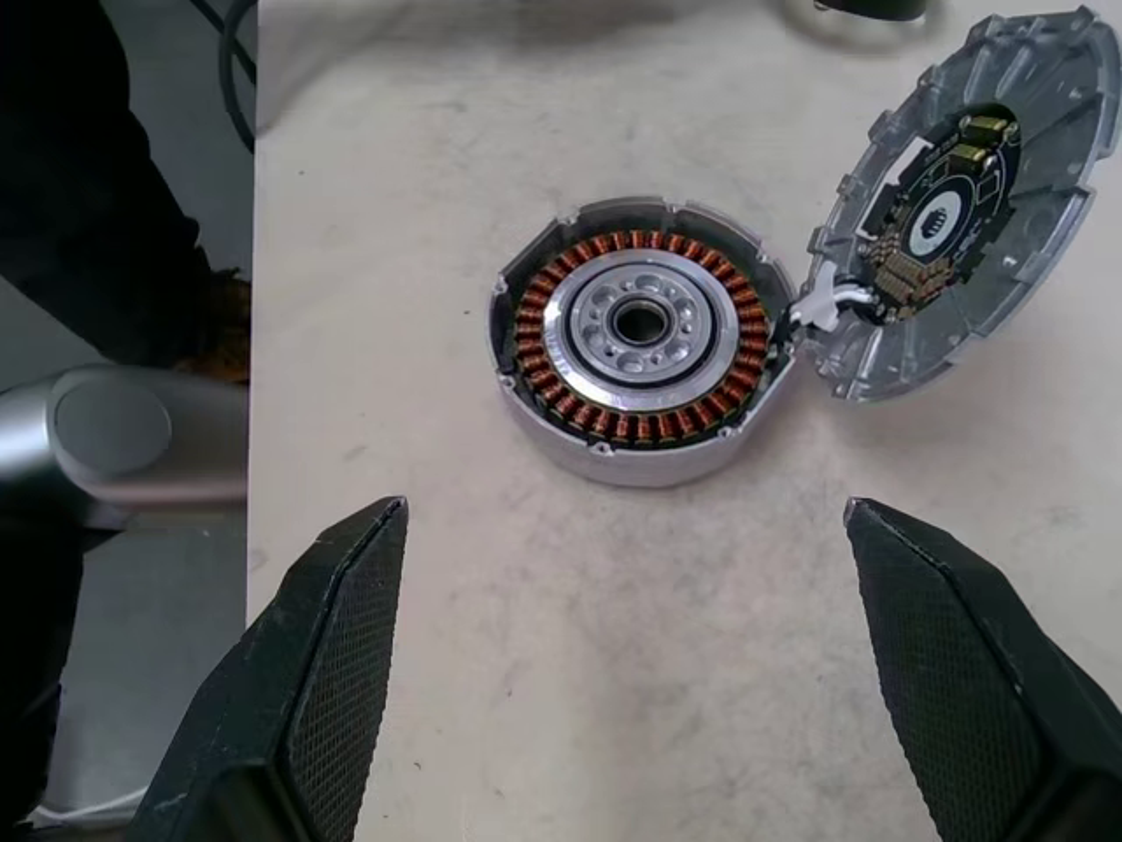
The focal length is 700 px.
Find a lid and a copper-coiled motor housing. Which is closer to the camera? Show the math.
Lid: at (965, 202), depth ≈ 15.2 cm
Copper-coiled motor housing: at (637, 360), depth ≈ 20.3 cm
Compare the depths: 15.2 < 20.3
Closer: lid
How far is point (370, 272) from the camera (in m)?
0.25
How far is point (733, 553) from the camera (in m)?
0.20
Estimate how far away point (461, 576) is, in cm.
19.8
